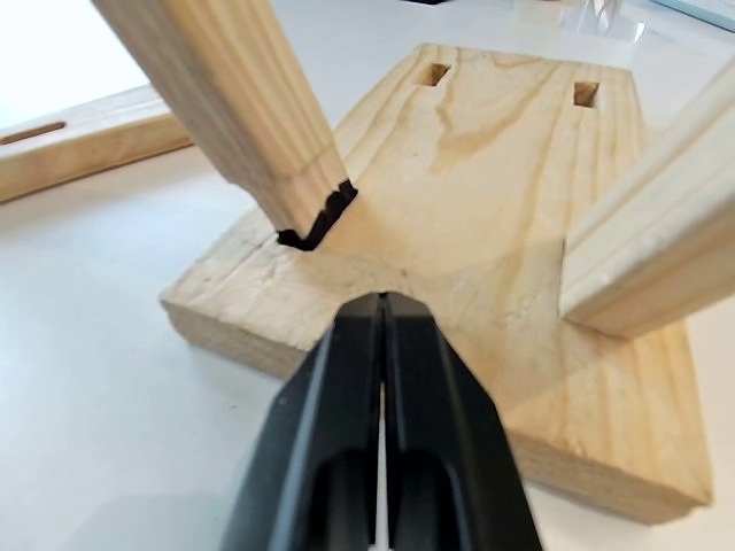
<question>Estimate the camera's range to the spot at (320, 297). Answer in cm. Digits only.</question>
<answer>10.8</answer>
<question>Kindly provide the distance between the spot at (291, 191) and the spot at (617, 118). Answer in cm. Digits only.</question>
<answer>17.5</answer>
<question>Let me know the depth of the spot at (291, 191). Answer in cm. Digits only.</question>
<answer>11.0</answer>
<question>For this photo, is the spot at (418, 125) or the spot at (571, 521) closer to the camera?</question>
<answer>spot at (571, 521)</answer>
